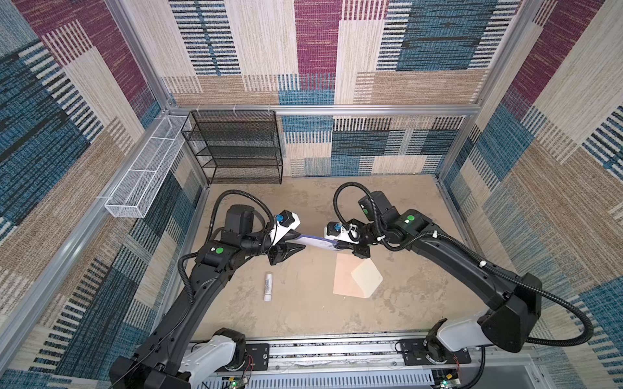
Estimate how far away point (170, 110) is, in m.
0.929
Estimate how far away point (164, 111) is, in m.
0.928
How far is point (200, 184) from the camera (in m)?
1.237
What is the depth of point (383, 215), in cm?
58.4
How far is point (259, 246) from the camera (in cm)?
60.8
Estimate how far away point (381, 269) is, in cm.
91.8
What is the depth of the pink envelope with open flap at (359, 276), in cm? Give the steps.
Actual size ≈ 17.7 cm
Edge pixels: (335, 273), (383, 279)
Size in pixels = √((383 − 335)² + (279 − 273)²) = 48 px
Focal length ≈ 250 px
Depth = focal length × actual size / size in pixels = 250 × 17.7 / 48 = 92.2 cm
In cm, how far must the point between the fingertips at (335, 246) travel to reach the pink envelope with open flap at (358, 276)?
23.8
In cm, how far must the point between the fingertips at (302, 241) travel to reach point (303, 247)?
2.4
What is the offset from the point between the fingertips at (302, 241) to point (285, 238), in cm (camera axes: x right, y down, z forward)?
-4.8, -0.7, 0.0
